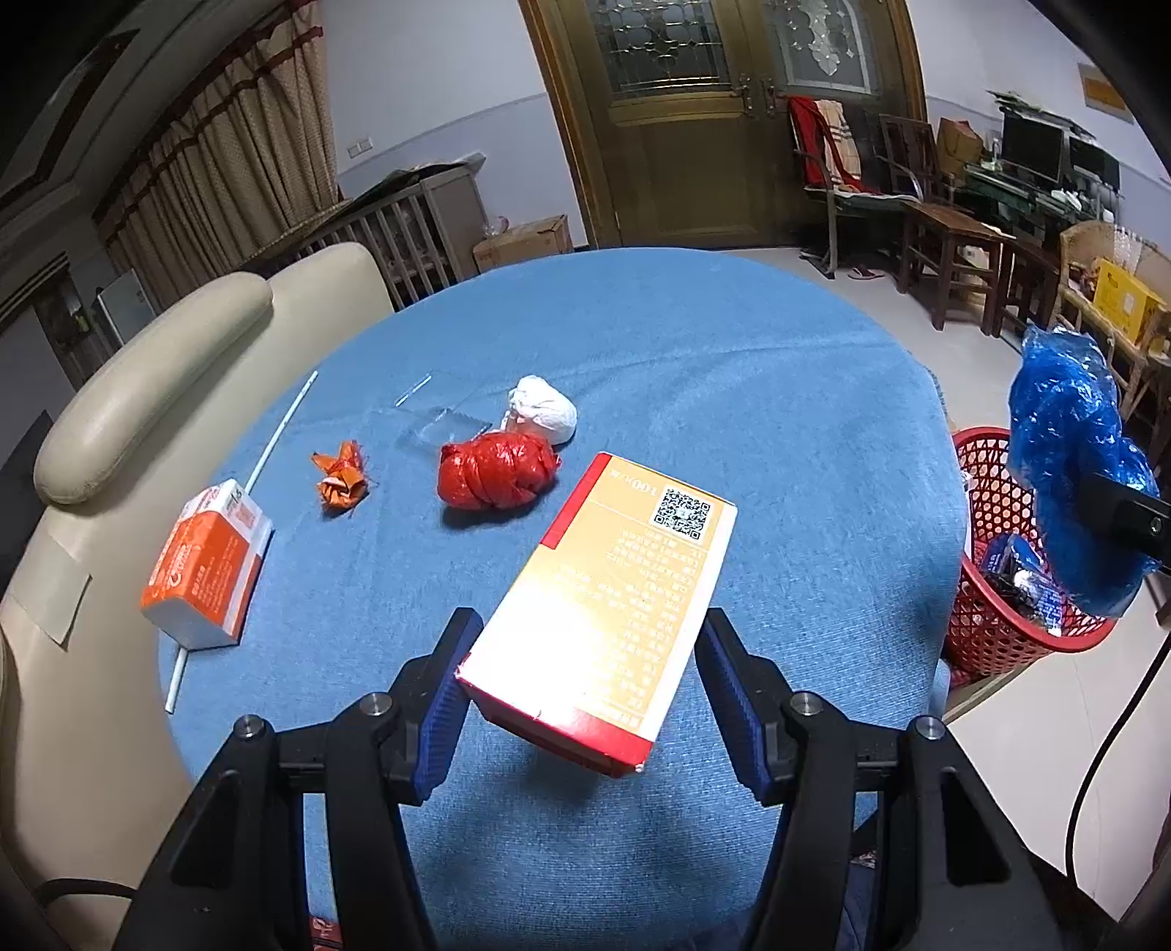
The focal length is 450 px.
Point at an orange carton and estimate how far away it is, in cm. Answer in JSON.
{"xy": [579, 662], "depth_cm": 8.0}
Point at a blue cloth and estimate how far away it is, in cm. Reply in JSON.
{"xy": [717, 371], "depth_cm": 35.9}
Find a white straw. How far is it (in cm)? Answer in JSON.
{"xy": [254, 477], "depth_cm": 44.6}
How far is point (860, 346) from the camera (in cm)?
34.7
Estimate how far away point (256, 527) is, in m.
0.332
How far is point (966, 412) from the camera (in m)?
1.041
